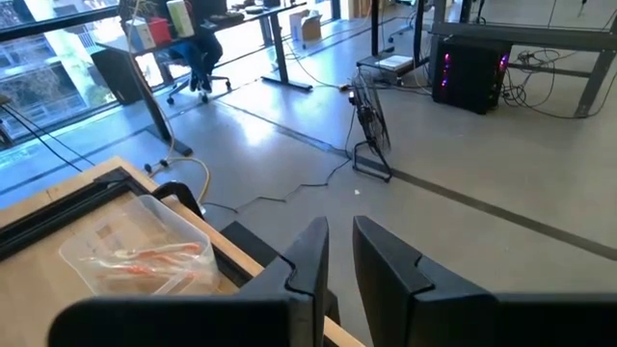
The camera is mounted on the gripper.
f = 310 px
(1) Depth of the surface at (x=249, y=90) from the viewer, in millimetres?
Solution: 3500 mm
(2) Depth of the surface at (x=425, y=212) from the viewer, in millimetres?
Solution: 1683 mm
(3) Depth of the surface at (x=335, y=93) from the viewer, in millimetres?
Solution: 3132 mm
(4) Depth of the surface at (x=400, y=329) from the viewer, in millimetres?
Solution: 63 mm
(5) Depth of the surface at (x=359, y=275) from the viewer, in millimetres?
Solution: 93 mm
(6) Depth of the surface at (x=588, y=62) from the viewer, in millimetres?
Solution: 2469 mm
